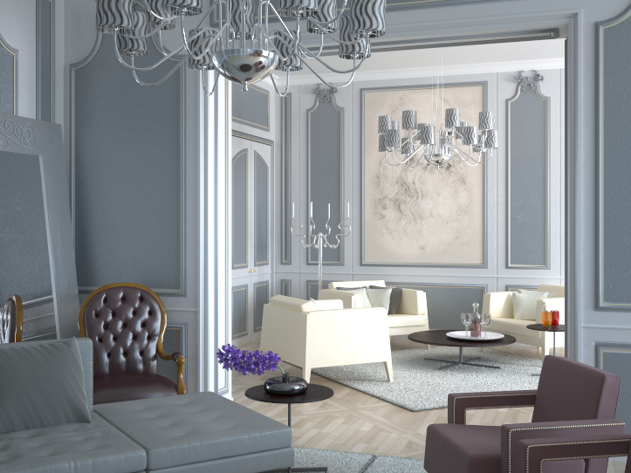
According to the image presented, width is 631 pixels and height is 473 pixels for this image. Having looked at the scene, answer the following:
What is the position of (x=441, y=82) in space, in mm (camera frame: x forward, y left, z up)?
(7748, -1259, 1545)

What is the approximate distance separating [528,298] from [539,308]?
1.82 feet

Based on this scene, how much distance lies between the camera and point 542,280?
7.47m

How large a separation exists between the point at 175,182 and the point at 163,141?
26cm

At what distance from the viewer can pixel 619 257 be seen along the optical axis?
3.85 meters

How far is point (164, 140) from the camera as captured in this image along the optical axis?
4.65 meters

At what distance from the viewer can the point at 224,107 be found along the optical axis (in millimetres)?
4761

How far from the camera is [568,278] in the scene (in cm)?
395

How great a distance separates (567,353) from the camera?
156 inches

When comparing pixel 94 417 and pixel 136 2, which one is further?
pixel 136 2

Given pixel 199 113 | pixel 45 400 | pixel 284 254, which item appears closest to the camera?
pixel 45 400

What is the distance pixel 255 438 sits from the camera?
298 cm

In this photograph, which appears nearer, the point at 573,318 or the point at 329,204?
the point at 573,318

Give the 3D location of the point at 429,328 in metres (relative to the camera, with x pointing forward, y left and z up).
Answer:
(7.83, -1.15, -0.93)

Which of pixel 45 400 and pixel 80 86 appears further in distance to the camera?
pixel 80 86

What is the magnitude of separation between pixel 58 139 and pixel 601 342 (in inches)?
130

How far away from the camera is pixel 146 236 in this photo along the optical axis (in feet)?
15.4

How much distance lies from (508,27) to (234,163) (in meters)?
3.81

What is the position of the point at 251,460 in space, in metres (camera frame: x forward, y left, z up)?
(2.97, 0.24, -0.86)

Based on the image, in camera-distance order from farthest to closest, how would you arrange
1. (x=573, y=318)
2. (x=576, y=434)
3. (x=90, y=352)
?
(x=573, y=318) → (x=90, y=352) → (x=576, y=434)

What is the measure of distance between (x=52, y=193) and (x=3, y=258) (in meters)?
0.59

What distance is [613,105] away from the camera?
3850 mm

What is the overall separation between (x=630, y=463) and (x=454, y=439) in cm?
64
